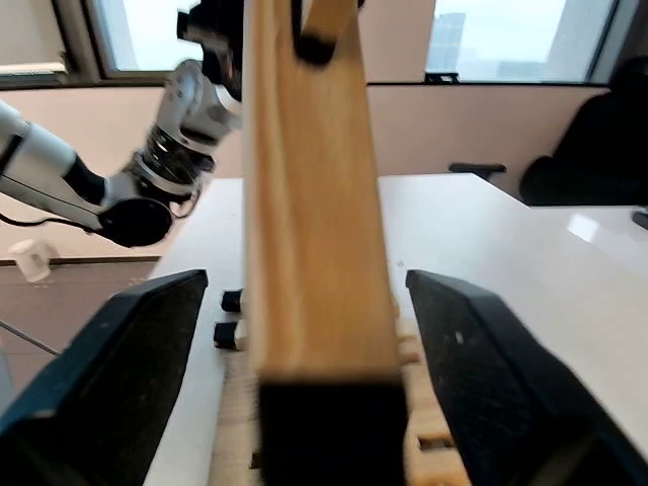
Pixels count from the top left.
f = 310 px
Operator: Given the spot at pixel (68, 354) and the spot at pixel (165, 156), return the one closer to the camera.
Robot: The spot at pixel (68, 354).
Operator: Measure the straight-line distance from the spot at pixel (212, 373) to the spot at pixel (298, 270). [cm]
Robot: 31.4 centimeters.
Operator: camera to the spot at pixel (298, 270) longer than camera to the spot at pixel (625, 237)? Answer yes or no.
Robot: No.
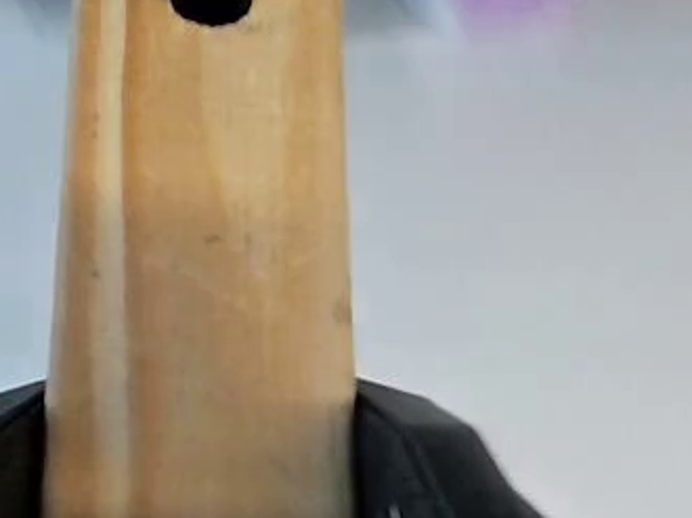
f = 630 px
Operator: Measure the straight-line distance from the spot at pixel (391, 405) to the spot at pixel (68, 179). [cm]
Robot: 5.7 centimeters.
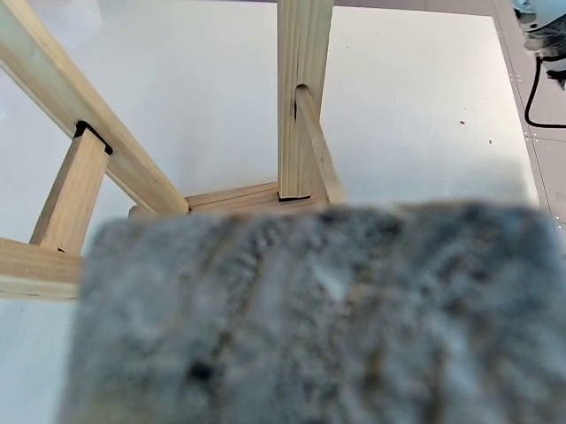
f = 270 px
Operator: Measure the straight-line distance from the spot at pixel (461, 398) to the spot at pixel (248, 299). [cm]
Robot: 5.5 centimeters.
